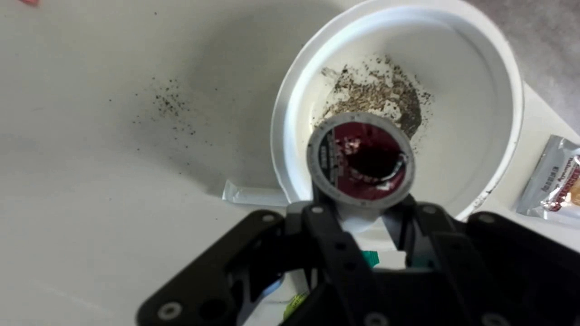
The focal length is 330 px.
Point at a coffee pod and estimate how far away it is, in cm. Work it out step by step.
Position in the image: (360, 185)
Endpoints: (307, 155), (414, 166)
Size in pixels = sqrt((414 - 307)**2 + (166 - 155)**2) = 108 px
Actual size ~ 4.7 cm
Distance from the camera = focal length * actual size / size in pixels = 330 * 4.7 / 108 = 14.4 cm
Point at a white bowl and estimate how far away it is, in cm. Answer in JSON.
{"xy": [462, 113], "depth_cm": 23.0}
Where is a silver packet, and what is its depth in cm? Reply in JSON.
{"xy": [555, 181], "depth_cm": 27.4}
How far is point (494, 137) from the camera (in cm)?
21.3
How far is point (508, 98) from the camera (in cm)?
19.9
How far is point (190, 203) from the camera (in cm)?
24.8
